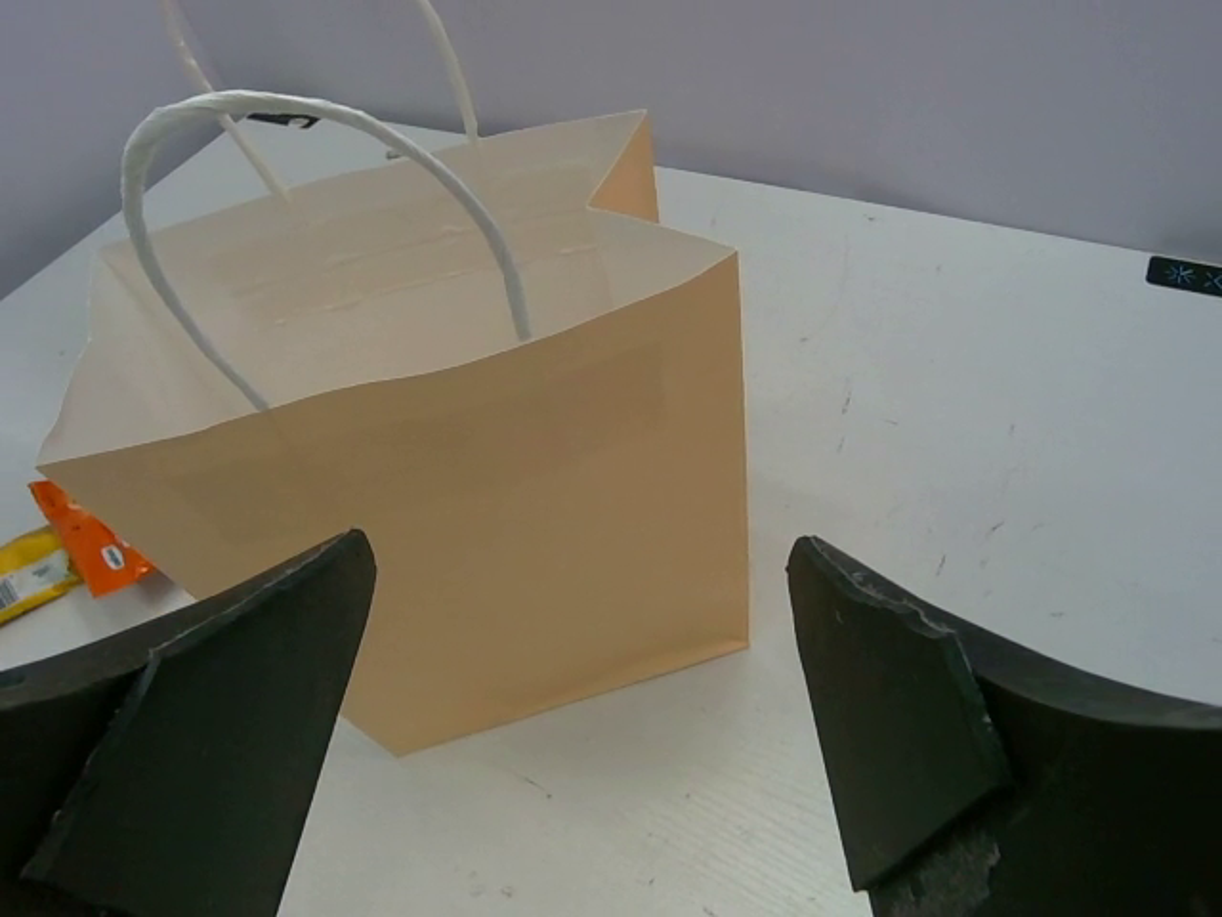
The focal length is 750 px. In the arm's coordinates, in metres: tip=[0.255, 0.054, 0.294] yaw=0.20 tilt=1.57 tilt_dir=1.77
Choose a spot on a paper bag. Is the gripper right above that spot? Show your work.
Paper bag: pixel (545, 486)
Going straight down, the gripper lands at: (679, 862)
Gap right in the image ≈ -0.028 m
Gap up in the image ≈ 0.080 m
Image right, in the arm's axes = (cos(yaw), sin(yaw)) = (cos(0.20), sin(0.20)) = (0.980, 0.199)
Image up, in the arm's axes = (-sin(yaw), cos(yaw)) = (-0.199, 0.980)
Move = gap right × image right + gap up × image up = -0.028 × (0.980, 0.199) + 0.080 × (-0.199, 0.980) = (-0.043, 0.073) m
New position = tip + move = (0.255, 0.054) + (-0.043, 0.073) = (0.212, 0.127) m
Distance to move = √((-0.043)² + 0.073²) = 0.085 m
Lined up (within 0.02 m)? 0.085 ≥ 0.02, so no
